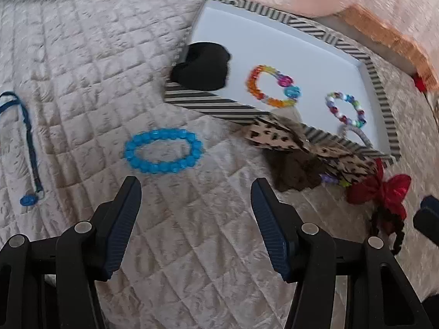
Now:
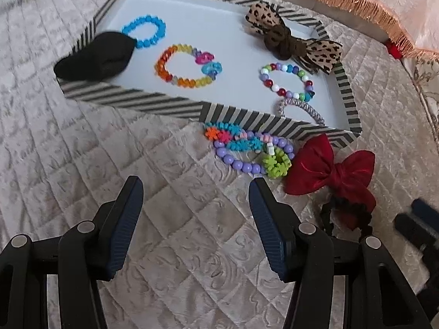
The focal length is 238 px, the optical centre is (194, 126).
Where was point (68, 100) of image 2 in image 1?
[168, 104]
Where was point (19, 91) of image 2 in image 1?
[105, 86]
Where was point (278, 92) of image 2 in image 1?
[340, 119]
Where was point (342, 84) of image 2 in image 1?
[386, 116]
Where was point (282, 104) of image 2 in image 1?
[344, 129]
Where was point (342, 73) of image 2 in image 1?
[387, 106]
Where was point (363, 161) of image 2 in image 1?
[402, 181]
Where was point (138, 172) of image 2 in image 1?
[242, 178]
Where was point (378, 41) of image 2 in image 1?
[407, 74]
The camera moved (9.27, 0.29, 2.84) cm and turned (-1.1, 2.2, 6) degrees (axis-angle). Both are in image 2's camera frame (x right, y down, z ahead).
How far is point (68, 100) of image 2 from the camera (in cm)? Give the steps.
Match in image 1: (168, 104)
Lens distortion: too large to triangulate
Estimated depth ≈ 22.8 cm
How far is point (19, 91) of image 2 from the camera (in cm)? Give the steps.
Match in image 1: (105, 86)
Lens distortion: too large to triangulate
Estimated depth ≈ 22.7 cm
